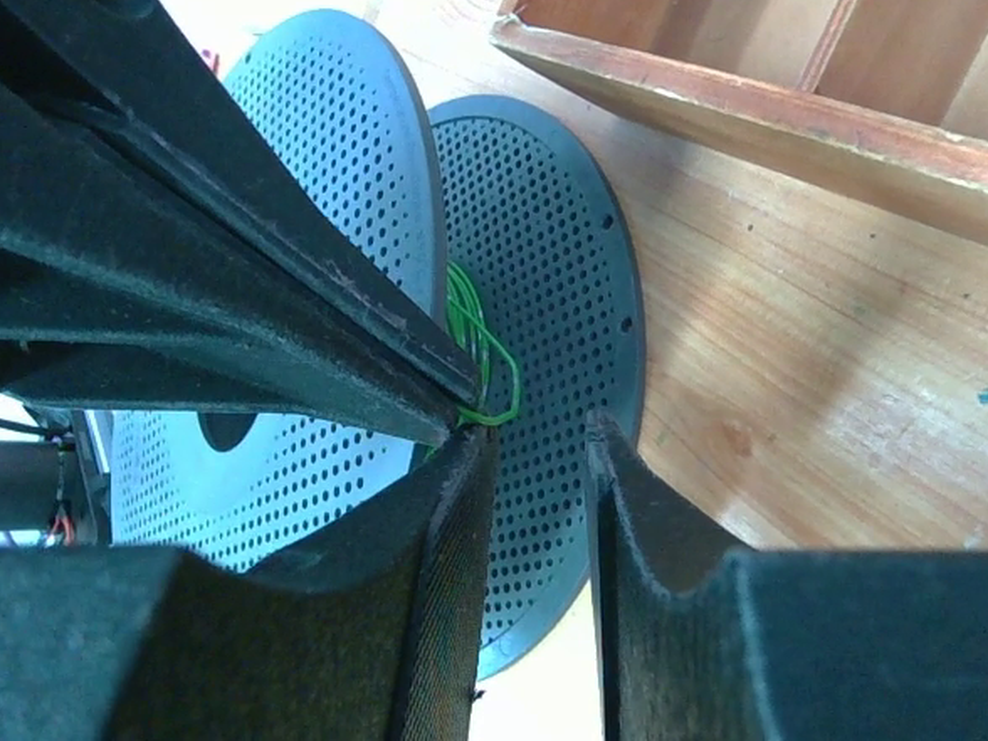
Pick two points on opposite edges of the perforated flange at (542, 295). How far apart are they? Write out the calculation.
Real span ≈ 14.9 cm
Opposite edges: (526, 104), (570, 603)
Span in the image = √((570 - 526)² + (603 - 104)²) = 501 px
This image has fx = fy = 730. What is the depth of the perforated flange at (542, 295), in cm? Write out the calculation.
Distance from the camera = focal length · real span / span in the image = 730 · 14.9 / 501 = 21.7 cm
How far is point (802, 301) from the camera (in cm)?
15.8
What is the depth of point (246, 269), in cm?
9.9
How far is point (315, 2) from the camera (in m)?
0.36
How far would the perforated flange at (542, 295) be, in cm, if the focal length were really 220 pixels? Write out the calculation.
Distance from the camera = focal length · real span / span in the image = 220 · 14.9 / 501 = 6.5 cm
